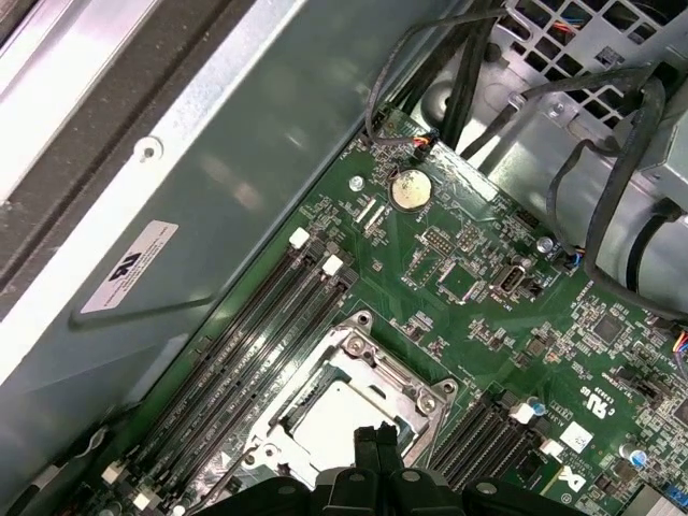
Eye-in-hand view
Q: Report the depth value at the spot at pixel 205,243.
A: The spot at pixel 205,243 is at a depth of 5.9 inches.
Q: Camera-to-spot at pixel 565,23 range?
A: The spot at pixel 565,23 is at a depth of 7.3 inches.
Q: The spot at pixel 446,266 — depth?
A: The spot at pixel 446,266 is at a depth of 8.6 inches.
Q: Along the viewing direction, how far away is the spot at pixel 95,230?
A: The range from the camera to the spot at pixel 95,230 is 2.9 inches.
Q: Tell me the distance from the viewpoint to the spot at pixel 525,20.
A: The depth of the spot at pixel 525,20 is 7.8 inches.
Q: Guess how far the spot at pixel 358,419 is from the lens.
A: Seen from the camera, the spot at pixel 358,419 lies at a depth of 8.3 inches.
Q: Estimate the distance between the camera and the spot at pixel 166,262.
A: From the lens, the spot at pixel 166,262 is about 5.1 inches away.
